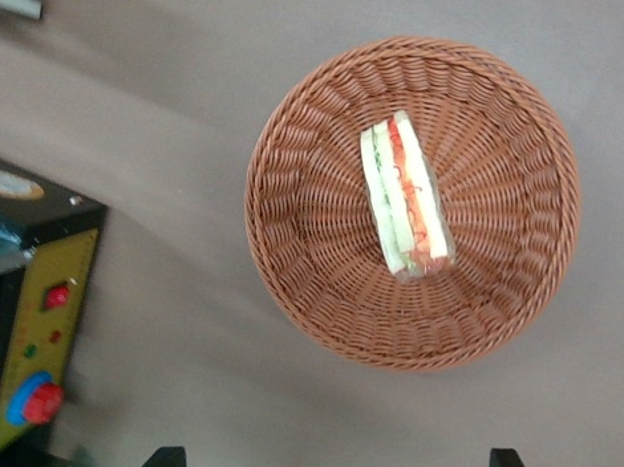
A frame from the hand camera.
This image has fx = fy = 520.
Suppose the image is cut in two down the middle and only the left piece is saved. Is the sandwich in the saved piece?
no
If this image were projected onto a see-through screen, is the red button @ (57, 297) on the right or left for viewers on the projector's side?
left
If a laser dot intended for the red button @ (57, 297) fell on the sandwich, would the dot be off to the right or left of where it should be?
right
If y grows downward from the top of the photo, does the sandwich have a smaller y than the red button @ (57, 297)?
yes
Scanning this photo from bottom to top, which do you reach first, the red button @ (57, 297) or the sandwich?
the red button
